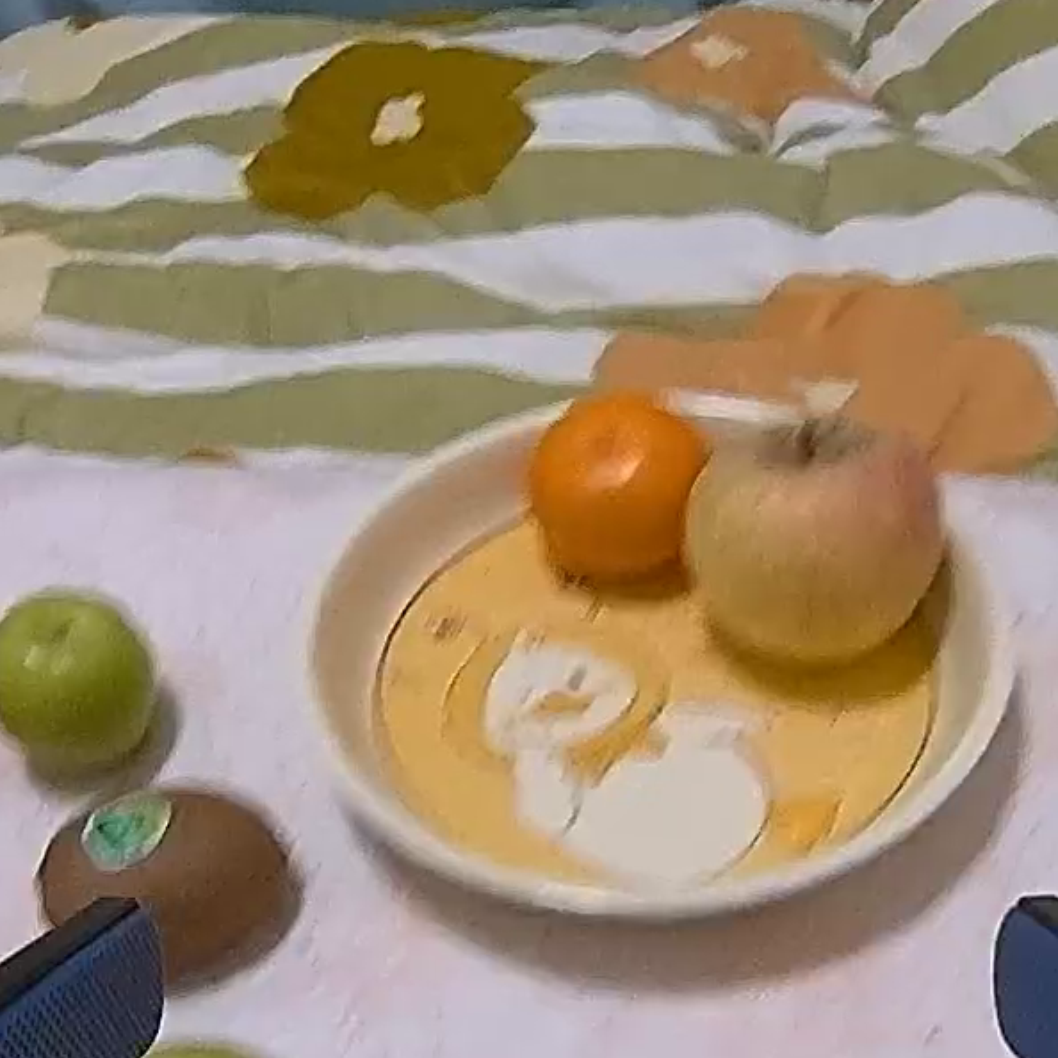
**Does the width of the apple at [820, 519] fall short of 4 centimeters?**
no

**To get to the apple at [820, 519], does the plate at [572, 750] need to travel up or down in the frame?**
up

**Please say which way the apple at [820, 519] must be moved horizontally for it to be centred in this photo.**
left

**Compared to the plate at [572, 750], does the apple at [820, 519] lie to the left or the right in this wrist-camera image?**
right

